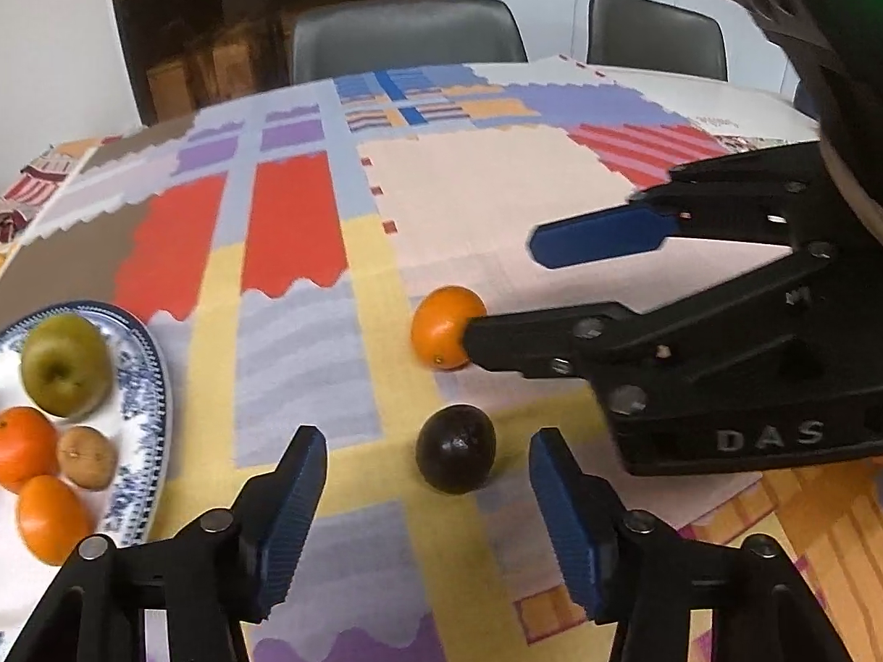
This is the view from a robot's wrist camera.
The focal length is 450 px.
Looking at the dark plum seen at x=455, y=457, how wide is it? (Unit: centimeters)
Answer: 2.7 cm
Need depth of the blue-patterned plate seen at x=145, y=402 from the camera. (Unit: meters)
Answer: 0.161 m
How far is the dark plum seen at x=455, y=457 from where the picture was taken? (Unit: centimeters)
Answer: 13.6 cm
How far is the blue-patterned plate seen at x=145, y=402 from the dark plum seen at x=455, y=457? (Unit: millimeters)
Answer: 131 mm
